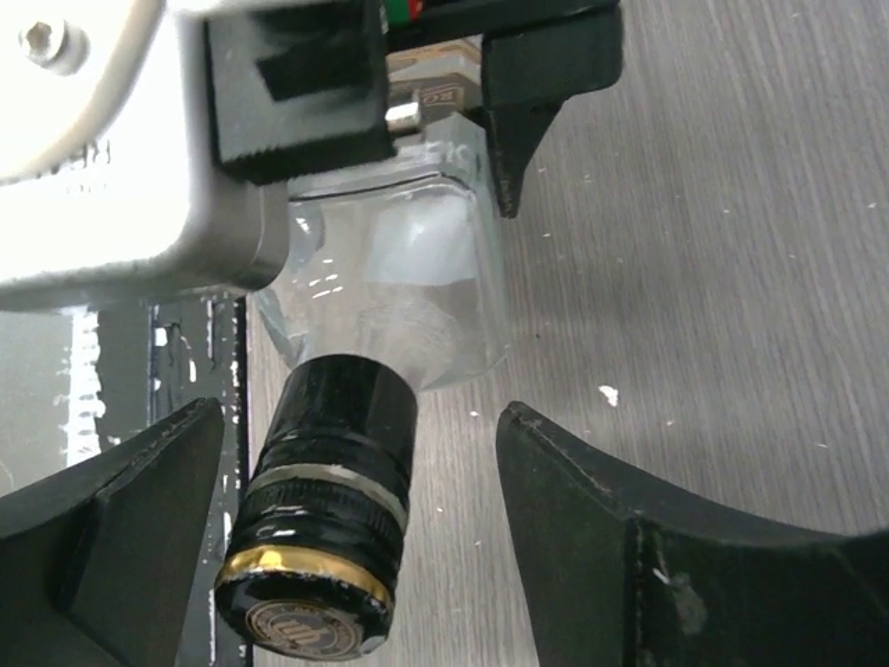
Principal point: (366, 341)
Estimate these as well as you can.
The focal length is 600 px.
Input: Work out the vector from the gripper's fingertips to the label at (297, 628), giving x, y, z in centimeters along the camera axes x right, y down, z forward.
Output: (-0.9, 3.2, -4.6)
